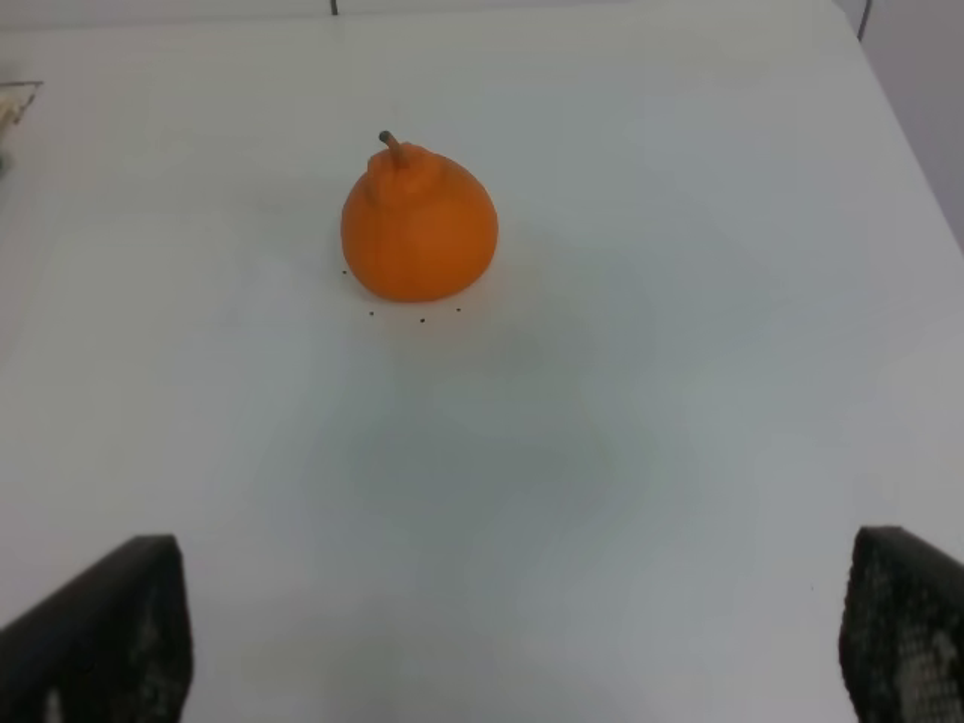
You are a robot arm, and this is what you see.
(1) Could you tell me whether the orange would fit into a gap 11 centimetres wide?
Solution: yep
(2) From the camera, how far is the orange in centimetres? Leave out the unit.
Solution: 46.3
